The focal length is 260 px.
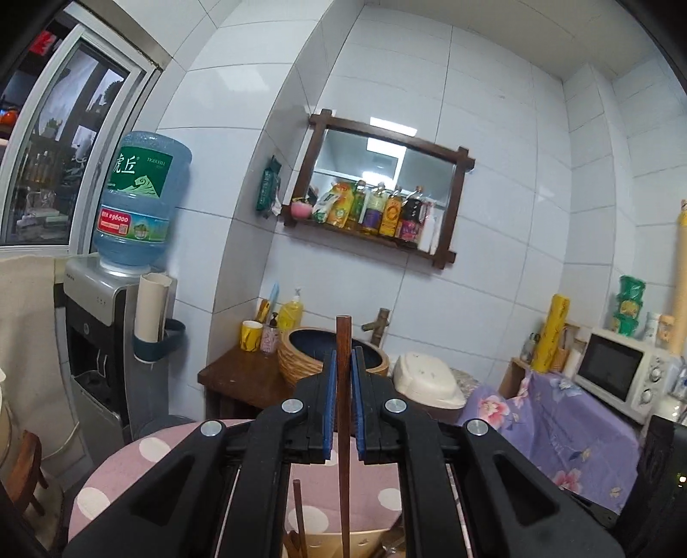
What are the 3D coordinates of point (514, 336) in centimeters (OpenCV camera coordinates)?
(85.8, 24.4, 111.5)

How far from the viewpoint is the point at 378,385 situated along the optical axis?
0.301ft

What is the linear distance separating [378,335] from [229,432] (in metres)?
1.009

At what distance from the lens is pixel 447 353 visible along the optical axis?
3.735 ft

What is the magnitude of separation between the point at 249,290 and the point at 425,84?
132.8 centimetres

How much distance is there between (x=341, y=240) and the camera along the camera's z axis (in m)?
1.111

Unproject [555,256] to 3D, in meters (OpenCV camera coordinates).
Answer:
(1.125, -0.170, 1.063)

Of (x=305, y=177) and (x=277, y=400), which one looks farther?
(x=305, y=177)

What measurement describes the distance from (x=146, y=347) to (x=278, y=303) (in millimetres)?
649

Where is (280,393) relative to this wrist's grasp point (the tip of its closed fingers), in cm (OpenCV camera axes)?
(-19.5, 29.0, 61.7)

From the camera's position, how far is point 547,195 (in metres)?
1.034

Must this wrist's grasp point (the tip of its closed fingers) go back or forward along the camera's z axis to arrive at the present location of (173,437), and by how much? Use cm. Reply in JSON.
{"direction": "forward", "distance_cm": 27.3}

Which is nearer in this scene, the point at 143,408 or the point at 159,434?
the point at 159,434

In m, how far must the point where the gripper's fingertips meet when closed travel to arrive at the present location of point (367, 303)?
1.005

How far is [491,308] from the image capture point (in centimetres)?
110.8

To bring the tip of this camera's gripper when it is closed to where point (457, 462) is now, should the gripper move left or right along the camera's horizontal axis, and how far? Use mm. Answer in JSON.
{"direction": "right", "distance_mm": 35}

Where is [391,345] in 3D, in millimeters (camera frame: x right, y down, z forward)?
(211, 258, 1144)

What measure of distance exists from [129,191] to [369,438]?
0.768 meters

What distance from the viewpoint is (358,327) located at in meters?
1.136

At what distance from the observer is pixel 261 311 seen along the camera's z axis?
107.9 cm

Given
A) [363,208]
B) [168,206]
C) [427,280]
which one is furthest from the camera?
[427,280]

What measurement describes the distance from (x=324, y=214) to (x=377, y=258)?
291mm

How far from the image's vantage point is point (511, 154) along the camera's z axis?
40.38 inches

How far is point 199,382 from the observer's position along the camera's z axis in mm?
696

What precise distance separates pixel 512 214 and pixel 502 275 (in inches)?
12.00

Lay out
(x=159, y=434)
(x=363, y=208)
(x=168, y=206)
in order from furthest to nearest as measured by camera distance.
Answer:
(x=363, y=208), (x=168, y=206), (x=159, y=434)

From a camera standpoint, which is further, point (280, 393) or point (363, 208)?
point (363, 208)
